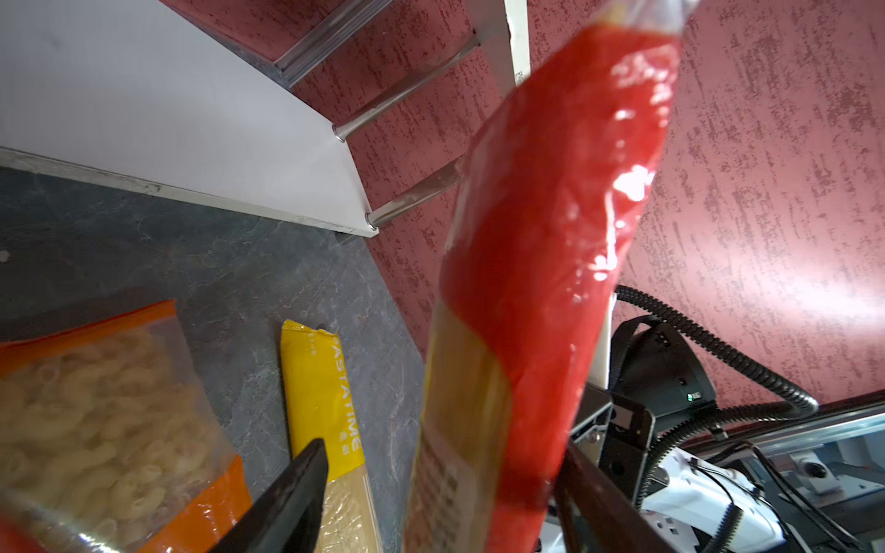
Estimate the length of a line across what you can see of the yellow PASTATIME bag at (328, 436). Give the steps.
Physical size ≈ 7.0 cm
Edge pixels: (292, 444), (358, 431)
Apparent size = sqrt((358 - 292)^2 + (444 - 431)^2) = 67 px
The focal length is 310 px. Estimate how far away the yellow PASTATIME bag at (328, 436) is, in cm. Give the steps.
Distance = focal length * physical size / apparent size = 310 * 7.0 / 67 = 32.4 cm
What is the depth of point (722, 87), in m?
0.506
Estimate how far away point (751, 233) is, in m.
0.542
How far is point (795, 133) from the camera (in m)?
0.500
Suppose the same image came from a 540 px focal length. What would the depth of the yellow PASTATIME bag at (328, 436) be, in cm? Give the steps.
Distance = focal length * physical size / apparent size = 540 * 7.0 / 67 = 56.4 cm
